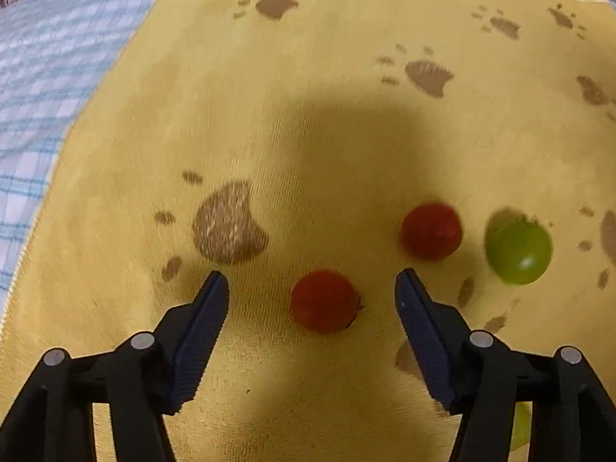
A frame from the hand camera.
Relative to the camera, the yellow paw-print blanket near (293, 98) sits at a depth of 197 mm.
For the red fruit near (325, 301), the width is 27 mm.
The camera is separated from the red fruit near (325, 301) by 121 mm.
